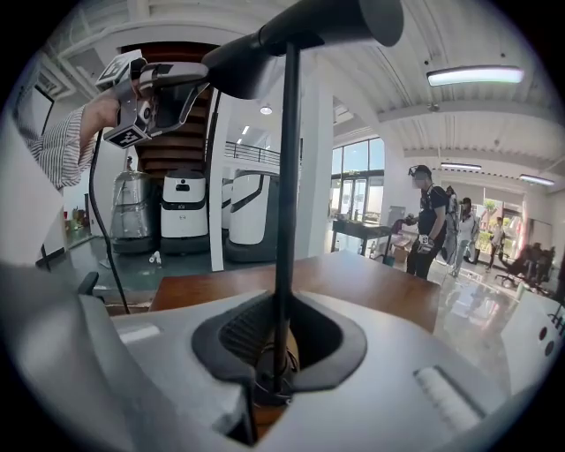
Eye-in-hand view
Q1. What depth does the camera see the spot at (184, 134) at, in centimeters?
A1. 158.3 centimeters

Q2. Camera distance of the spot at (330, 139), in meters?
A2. 1.147 meters

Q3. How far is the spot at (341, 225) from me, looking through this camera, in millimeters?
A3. 1570 millimeters

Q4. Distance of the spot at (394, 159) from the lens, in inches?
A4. 173.7 inches

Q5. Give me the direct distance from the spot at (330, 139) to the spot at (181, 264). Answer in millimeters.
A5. 2039 millimeters

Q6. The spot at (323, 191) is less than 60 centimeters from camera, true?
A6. nope

